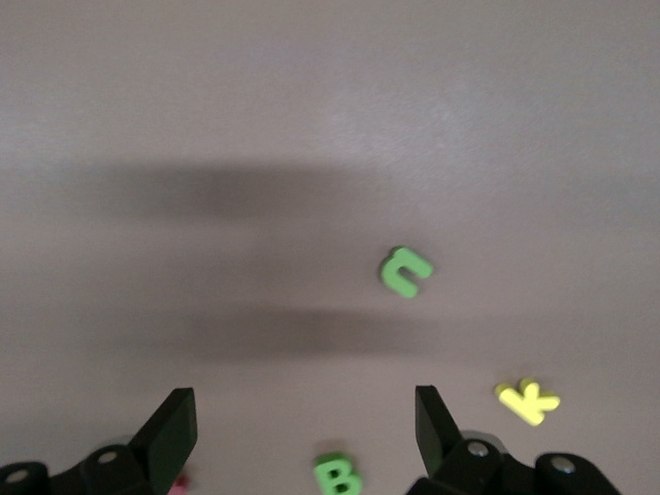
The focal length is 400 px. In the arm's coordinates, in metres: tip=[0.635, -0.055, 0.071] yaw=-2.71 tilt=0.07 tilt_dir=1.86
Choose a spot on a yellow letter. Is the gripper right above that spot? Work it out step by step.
Yellow letter: pixel (529, 401)
Going straight down, the gripper lands at: (314, 325)
Gap right in the picture: about 0.130 m
Gap up in the picture: about -0.049 m
Picture right, in the arm's axes = (cos(yaw), sin(yaw)) = (cos(-2.71), sin(-2.71)) = (-0.908, -0.418)
Picture up, in the arm's axes = (-sin(yaw), cos(yaw)) = (0.418, -0.908)
Move = gap right * picture right + gap up * picture up = 0.130 * (-0.908, -0.418) + (-0.049) * (0.418, -0.908) = (-0.139, -0.010) m
Goal = tip + move = (0.635, -0.055) + (-0.139, -0.010) = (0.496, -0.065) m
Length of the move = sqrt((-0.139)^2 + (-0.010)^2) = 0.139 m
Lined up (within 0.02 m)? 0.139 >= 0.02, so no
